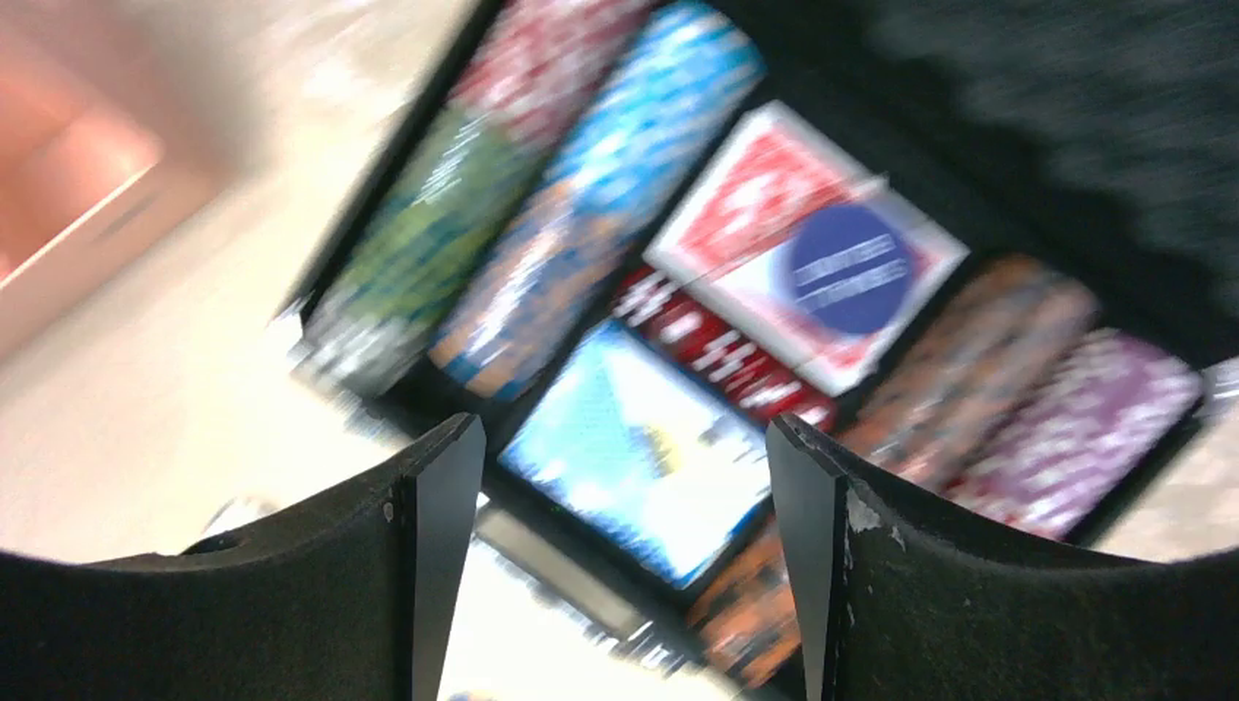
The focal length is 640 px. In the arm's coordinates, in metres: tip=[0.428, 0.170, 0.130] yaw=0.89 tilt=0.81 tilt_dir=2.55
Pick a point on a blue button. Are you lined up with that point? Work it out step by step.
Blue button: at (848, 269)
Going straight down, the gripper lands at: (648, 377)
Gap right in the picture ≈ 0.070 m
Gap up in the picture ≈ 0.040 m
Picture right, in the arm's axes = (cos(yaw), sin(yaw)) = (cos(0.89), sin(0.89)) = (0.629, 0.777)
Picture up, in the arm's axes = (-sin(yaw), cos(yaw)) = (-0.777, 0.629)
Move = gap right × picture right + gap up × picture up = 0.070 × (0.629, 0.777) + 0.040 × (-0.777, 0.629) = (0.013, 0.080) m
Goal = tip + move = (0.428, 0.170) + (0.013, 0.080) = (0.441, 0.250) m
Distance to move = √(0.013² + 0.080²) = 0.081 m
Lined up (within 0.02 m)? 0.081 ≥ 0.02, so no
